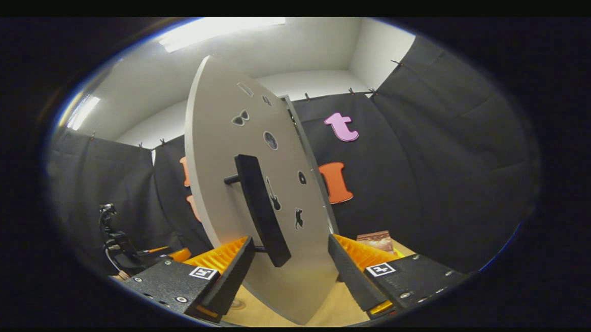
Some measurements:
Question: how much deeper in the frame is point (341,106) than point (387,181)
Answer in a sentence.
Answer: It's 196 mm farther away.

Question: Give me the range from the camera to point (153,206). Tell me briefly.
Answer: Maybe 997 mm.

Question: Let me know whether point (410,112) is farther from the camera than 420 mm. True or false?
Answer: true

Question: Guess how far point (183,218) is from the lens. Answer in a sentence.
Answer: The depth is 1019 mm.

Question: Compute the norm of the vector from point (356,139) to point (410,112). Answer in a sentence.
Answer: They're about 451 mm apart.

